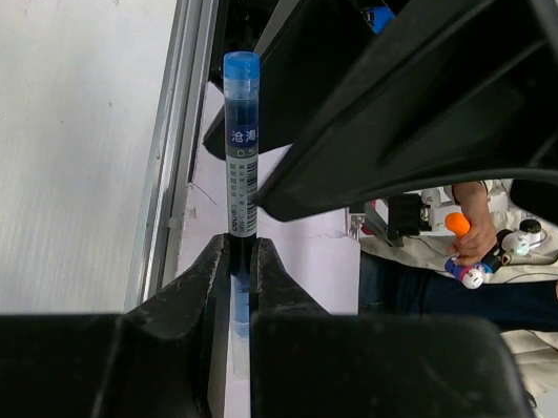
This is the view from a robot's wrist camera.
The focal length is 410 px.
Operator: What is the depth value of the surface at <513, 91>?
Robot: Around 4.8 in.
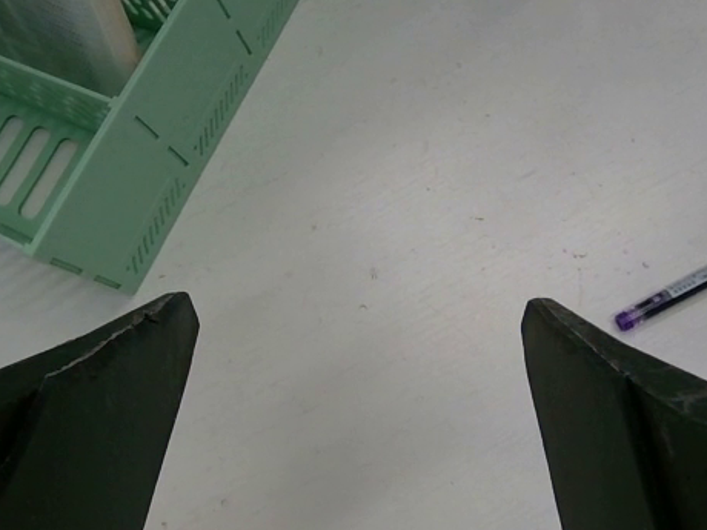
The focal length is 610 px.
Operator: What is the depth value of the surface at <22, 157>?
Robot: Around 15.6 in.
